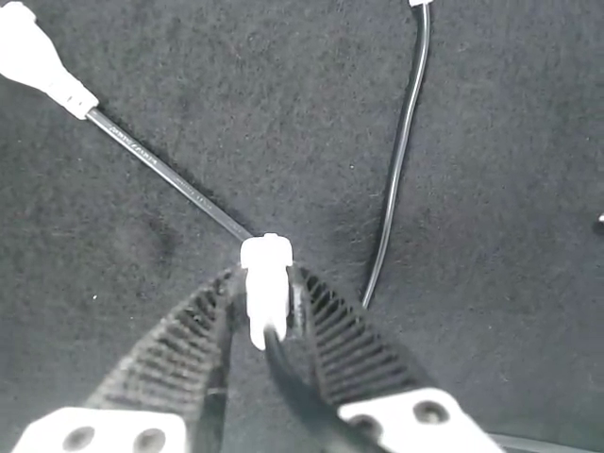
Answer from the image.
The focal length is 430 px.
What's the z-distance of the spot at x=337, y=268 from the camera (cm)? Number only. 17.1
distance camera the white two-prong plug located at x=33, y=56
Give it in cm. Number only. 14.9
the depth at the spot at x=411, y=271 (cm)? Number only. 17.2
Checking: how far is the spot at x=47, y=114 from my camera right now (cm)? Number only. 15.7
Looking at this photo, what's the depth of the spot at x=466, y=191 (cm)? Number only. 16.9
